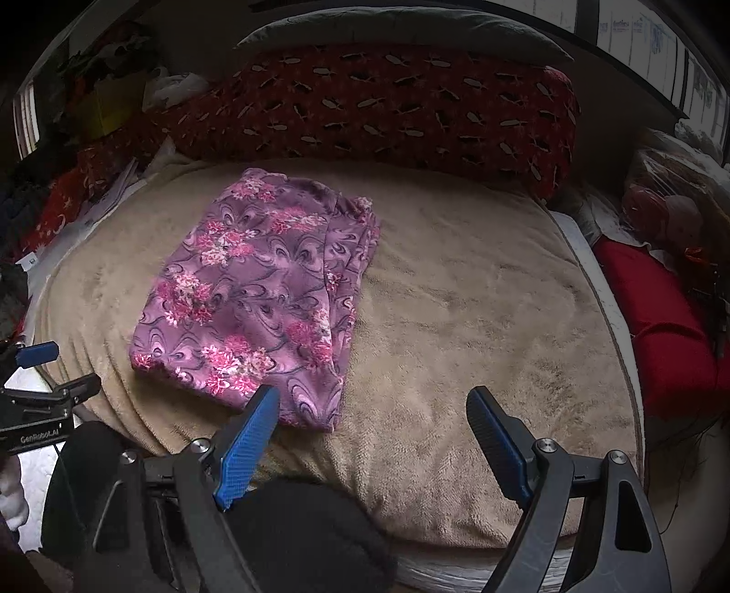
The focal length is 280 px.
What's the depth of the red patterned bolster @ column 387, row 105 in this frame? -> About 456 mm
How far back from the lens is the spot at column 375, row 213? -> About 374 mm
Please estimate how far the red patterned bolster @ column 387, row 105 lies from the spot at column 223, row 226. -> About 412 mm
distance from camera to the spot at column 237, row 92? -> About 455 mm
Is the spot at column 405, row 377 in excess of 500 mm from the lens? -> No
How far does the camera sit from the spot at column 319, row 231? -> About 303 mm
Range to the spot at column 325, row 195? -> About 342 mm
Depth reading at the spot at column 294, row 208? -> About 330 mm
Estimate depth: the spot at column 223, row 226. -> About 290 mm
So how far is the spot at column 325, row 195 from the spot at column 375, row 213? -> About 75 mm
